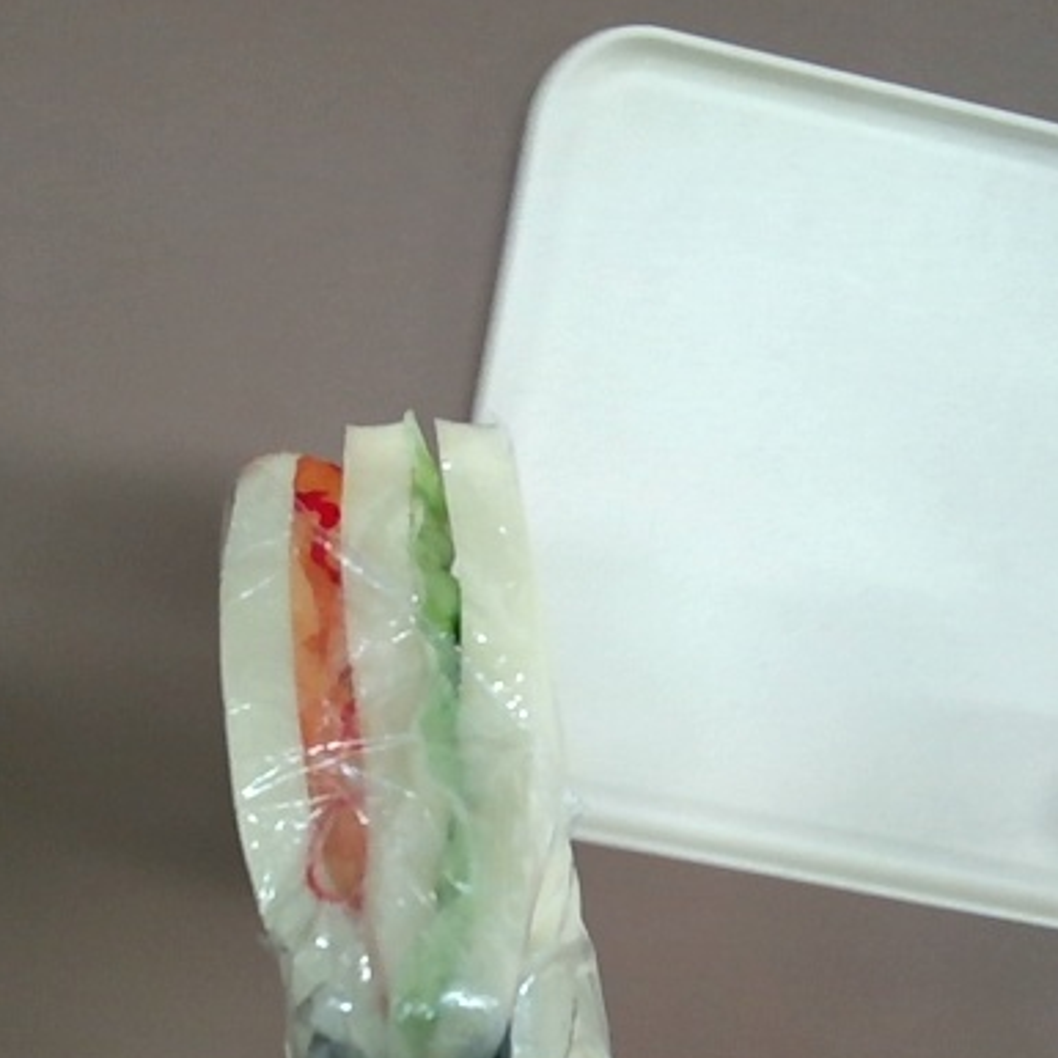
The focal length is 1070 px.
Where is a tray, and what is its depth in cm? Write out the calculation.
Pixel: (919, 490)
Endpoints: (909, 899), (1053, 126)
Size in pixels = √((1053 - 909)² + (899 - 126)²) = 786 px
Actual size ≈ 27.1 cm
Depth = focal length · actual size / size in pixels = 1070 · 27.1 / 786 = 36.9 cm
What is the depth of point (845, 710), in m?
0.39
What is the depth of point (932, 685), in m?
0.39
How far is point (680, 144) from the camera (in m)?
0.34
